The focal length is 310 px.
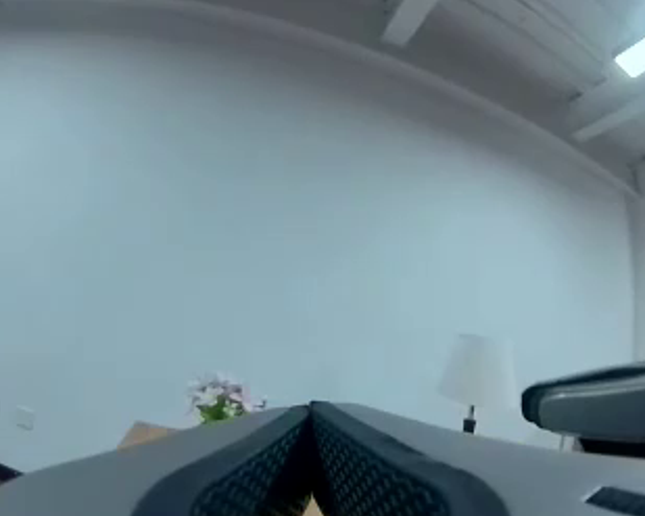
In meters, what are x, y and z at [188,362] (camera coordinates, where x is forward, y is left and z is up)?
(1.248, 0.561, -0.447)

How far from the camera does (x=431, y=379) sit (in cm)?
153.0

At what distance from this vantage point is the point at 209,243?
1.32 metres

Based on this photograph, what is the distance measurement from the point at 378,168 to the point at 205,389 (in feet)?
4.37

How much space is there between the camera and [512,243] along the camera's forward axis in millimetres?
1781

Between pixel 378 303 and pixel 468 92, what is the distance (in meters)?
1.41

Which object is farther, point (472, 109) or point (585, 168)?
point (585, 168)

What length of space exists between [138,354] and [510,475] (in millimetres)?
1439

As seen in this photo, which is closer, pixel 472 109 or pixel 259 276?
pixel 259 276

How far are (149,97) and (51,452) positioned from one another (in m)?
1.72

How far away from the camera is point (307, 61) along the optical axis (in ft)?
5.04

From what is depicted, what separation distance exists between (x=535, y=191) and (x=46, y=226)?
2807mm

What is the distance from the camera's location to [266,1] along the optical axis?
1384 millimetres

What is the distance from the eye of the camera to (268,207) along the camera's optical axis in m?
1.41

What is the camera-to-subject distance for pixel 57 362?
1.09 m

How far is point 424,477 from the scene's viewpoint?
6.4cm

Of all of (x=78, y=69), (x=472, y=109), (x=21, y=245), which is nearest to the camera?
(x=21, y=245)

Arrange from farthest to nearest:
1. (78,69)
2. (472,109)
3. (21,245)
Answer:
(472,109)
(78,69)
(21,245)

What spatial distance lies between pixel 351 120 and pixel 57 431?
2.06m

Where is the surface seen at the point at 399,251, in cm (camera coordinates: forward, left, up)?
(156.1, -38.8, 3.0)

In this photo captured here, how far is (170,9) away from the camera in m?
1.32

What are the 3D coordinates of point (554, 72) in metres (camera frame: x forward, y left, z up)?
(1.742, -1.661, 1.300)
